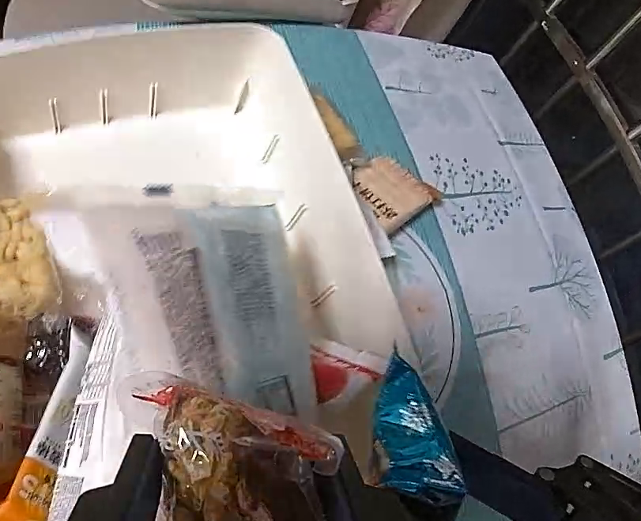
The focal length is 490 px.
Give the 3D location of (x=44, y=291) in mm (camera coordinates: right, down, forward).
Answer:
(-151, 14, 238)

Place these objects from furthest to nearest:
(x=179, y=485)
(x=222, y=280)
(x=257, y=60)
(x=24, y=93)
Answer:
(x=257, y=60) → (x=24, y=93) → (x=222, y=280) → (x=179, y=485)

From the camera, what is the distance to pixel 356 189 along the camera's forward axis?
38.4cm

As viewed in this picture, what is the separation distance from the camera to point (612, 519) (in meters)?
0.137

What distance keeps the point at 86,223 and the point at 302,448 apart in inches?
4.36

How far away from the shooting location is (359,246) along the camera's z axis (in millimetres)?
284

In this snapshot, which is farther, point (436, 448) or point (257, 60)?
point (257, 60)

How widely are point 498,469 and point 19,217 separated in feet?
0.959

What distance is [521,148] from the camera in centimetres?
52.6

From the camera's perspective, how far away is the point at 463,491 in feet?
0.461

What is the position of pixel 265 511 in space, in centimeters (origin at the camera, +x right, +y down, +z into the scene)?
(-1.1, 5.5, 9.7)

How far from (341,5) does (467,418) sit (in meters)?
0.444

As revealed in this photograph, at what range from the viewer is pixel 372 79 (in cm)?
47.3

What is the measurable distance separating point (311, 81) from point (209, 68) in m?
0.127

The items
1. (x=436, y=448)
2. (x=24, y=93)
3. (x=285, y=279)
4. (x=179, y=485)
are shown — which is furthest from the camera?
(x=24, y=93)

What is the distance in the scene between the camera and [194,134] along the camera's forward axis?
36.9 centimetres

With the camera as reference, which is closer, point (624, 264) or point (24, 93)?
point (24, 93)

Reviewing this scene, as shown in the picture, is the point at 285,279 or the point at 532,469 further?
the point at 532,469

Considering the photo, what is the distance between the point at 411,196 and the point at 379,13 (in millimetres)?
411

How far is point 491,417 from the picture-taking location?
1.204 ft

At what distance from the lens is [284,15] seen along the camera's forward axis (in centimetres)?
45.9

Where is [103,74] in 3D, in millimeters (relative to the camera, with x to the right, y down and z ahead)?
(-145, -137, 303)

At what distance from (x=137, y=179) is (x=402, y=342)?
218mm
